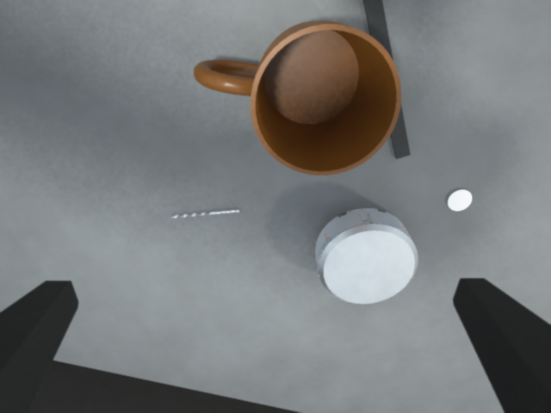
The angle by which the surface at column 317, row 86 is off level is 0°.
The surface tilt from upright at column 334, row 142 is 2°.
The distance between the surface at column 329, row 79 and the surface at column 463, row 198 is 6.3 inches.
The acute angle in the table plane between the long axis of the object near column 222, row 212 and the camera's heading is 86°.
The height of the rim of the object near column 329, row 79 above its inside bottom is 3.2 inches.
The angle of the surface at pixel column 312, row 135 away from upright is 4°.
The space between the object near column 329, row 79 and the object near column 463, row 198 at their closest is 4.8 inches.
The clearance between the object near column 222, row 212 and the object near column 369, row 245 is 2.9 inches.
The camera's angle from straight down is 29°.
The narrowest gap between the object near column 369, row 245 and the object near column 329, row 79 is 3.1 inches.
